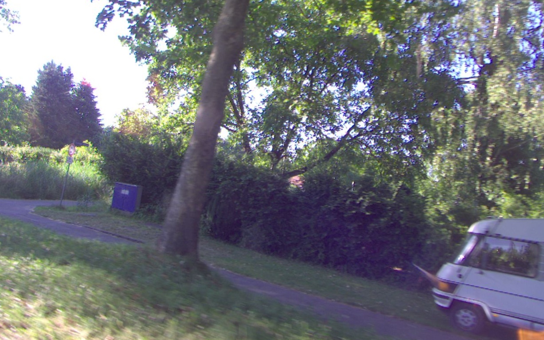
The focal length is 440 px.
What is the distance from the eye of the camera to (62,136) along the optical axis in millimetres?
65194

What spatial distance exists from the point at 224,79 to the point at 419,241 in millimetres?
9320

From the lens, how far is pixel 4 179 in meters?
23.3

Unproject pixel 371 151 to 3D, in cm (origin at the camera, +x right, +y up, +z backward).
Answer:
(556, 98, -2487)

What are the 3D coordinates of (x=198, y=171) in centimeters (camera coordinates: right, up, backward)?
(-118, -3, -701)

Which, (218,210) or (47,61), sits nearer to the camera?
(218,210)

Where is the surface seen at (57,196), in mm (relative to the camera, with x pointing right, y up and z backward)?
(-12544, -1494, -25211)

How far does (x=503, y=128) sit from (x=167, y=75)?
13.2 m

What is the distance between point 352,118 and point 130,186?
10.9 meters

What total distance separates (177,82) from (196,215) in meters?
16.1

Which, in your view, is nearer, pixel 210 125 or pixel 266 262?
pixel 210 125

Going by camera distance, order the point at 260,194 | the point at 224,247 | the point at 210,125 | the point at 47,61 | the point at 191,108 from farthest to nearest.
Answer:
the point at 47,61 → the point at 191,108 → the point at 260,194 → the point at 224,247 → the point at 210,125

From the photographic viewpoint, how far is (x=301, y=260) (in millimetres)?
16317

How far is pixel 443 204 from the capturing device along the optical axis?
1357 cm

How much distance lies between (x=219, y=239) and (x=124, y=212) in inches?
187

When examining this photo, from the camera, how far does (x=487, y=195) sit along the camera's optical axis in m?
14.7

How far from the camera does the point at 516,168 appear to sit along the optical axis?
13.6m

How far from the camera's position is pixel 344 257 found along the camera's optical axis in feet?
52.2

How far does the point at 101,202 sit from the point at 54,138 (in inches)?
1854

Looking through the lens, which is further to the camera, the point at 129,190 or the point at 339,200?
the point at 129,190

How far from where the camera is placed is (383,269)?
14974mm

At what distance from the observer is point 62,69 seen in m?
73.7

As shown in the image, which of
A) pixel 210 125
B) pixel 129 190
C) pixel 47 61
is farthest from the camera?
pixel 47 61
